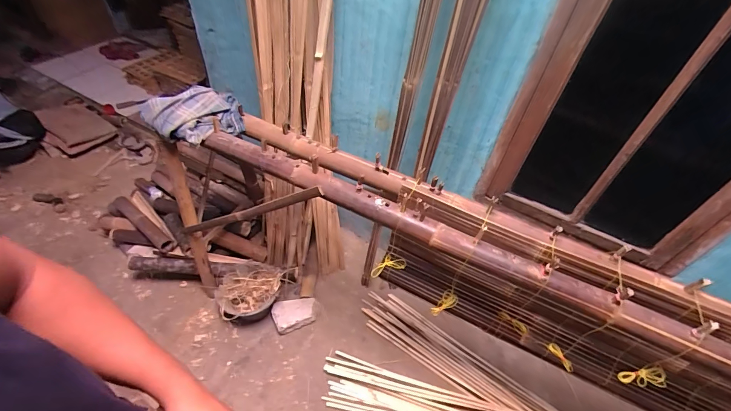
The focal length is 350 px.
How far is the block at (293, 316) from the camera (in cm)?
158.8
